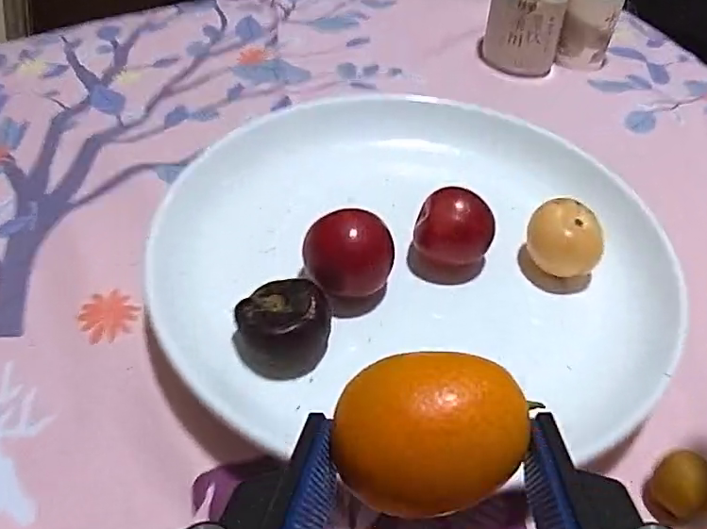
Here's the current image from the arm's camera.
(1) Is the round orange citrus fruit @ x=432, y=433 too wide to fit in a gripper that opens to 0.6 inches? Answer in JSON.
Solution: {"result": true}
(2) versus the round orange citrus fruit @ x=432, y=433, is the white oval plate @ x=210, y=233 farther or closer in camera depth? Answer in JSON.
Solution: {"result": "farther"}
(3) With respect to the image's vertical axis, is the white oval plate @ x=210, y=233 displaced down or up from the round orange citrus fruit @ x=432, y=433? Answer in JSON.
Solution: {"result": "up"}
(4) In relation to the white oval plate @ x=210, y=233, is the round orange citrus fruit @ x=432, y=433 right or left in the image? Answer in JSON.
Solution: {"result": "right"}
